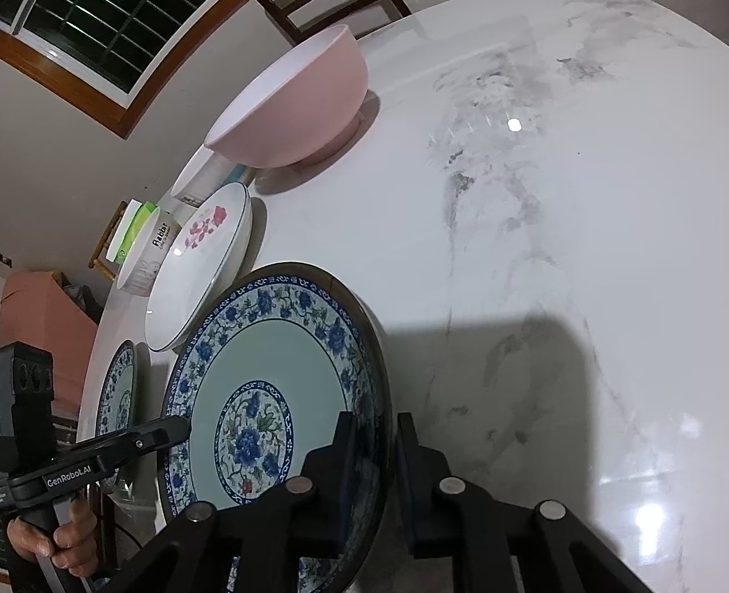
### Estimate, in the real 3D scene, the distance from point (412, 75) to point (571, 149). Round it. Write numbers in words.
seven inches

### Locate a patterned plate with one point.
(271, 392)

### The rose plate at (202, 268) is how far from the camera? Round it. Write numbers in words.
twelve inches

